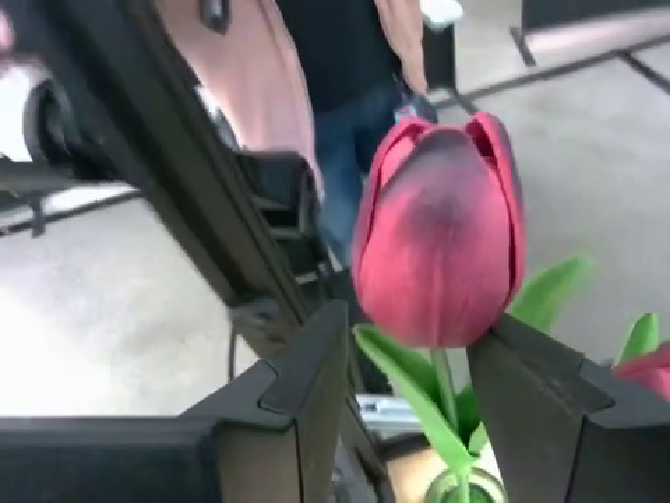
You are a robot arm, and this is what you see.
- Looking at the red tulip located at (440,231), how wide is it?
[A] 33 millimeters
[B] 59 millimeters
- A
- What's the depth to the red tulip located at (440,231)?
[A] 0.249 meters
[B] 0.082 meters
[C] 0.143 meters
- B
